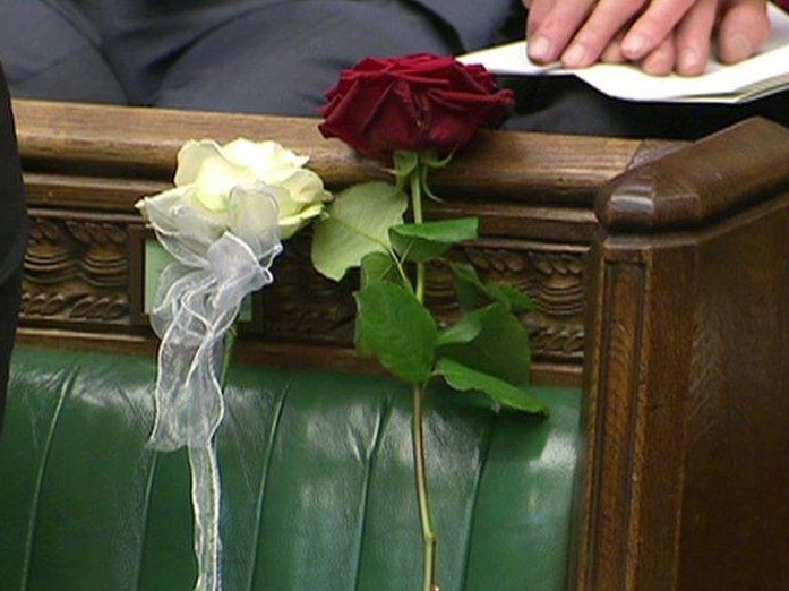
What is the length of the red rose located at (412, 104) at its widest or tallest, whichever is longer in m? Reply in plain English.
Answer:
It measures roughly 0.10 m.
